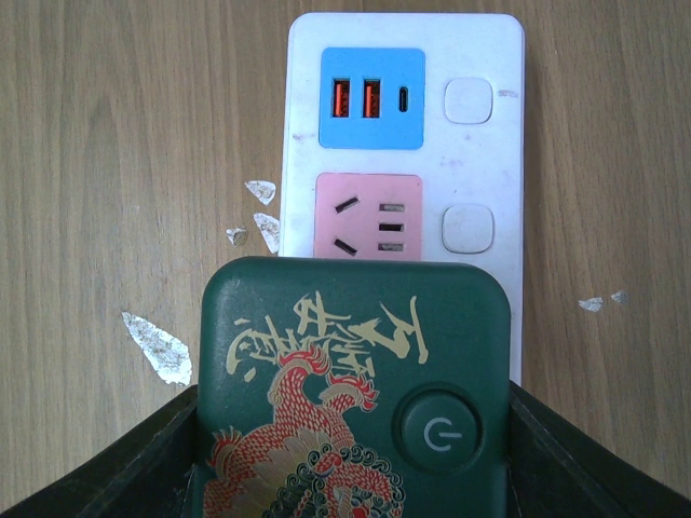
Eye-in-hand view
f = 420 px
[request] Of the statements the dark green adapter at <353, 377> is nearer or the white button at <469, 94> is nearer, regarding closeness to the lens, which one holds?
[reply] the dark green adapter is nearer
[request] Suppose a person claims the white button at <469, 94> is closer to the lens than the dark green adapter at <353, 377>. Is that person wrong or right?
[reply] wrong
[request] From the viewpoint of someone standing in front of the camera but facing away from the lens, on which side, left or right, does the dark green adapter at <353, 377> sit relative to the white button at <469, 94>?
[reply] left
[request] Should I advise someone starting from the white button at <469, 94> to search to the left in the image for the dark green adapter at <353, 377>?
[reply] yes
